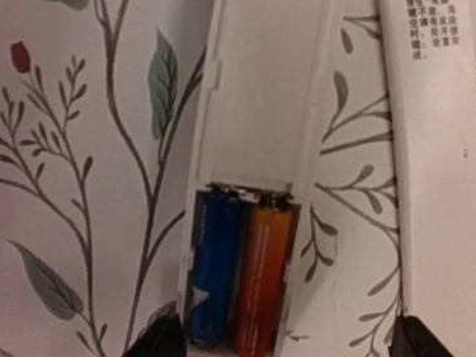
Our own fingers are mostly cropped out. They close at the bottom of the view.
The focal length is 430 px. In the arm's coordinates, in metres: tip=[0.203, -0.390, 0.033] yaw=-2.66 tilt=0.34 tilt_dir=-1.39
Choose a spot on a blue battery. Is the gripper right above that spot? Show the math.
Blue battery: at (221, 225)
Spot straight below the gripper: (284, 318)
Error right in the picture ≈ -0.014 m
Error up in the picture ≈ 0.027 m
Picture right, in the arm's axes = (cos(yaw), sin(yaw)) = (cos(-2.66), sin(-2.66)) = (-0.886, -0.463)
Picture up, in the arm's axes = (-sin(yaw), cos(yaw)) = (0.463, -0.886)
Move = error right × picture right + error up × picture up = -0.014 × (-0.886, -0.463) + 0.027 × (0.463, -0.886) = (0.025, -0.017) m
Target = tip + move = (0.203, -0.390) + (0.025, -0.017) = (0.228, -0.407) m
Distance to move = √(0.025² + (-0.017)²) = 0.030 m
Lined up (within 0.02 m)? 0.030 ≥ 0.02, so no
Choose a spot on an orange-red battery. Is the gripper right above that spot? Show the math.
Orange-red battery: at (269, 224)
Spot straight below the gripper: (284, 318)
Error right in the picture ≈ -0.004 m
Error up in the picture ≈ 0.027 m
Picture right, in the arm's axes = (cos(yaw), sin(yaw)) = (cos(-2.66), sin(-2.66)) = (-0.886, -0.463)
Picture up, in the arm's axes = (-sin(yaw), cos(yaw)) = (0.463, -0.886)
Move = error right × picture right + error up × picture up = -0.004 × (-0.886, -0.463) + 0.027 × (0.463, -0.886) = (0.016, -0.022) m
Target = tip + move = (0.203, -0.390) + (0.016, -0.022) = (0.219, -0.412) m
Distance to move = √(0.016² + (-0.022)²) = 0.027 m
Lined up (within 0.02 m)? 0.027 ≥ 0.02, so no
